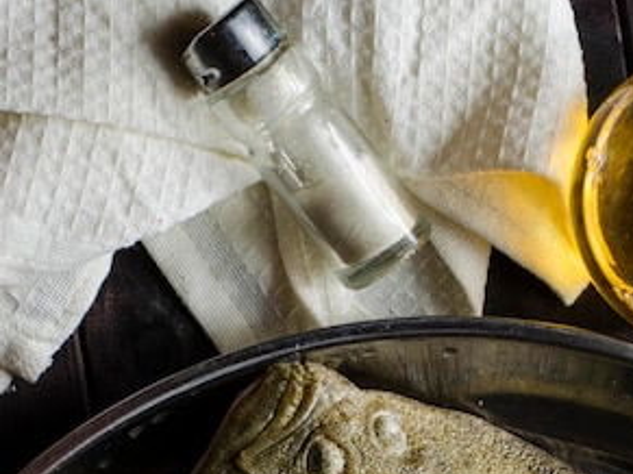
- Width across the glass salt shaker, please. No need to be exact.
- Around 4 centimeters
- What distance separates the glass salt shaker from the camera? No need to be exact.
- Around 82 centimeters
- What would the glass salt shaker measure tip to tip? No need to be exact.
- Around 10 centimeters
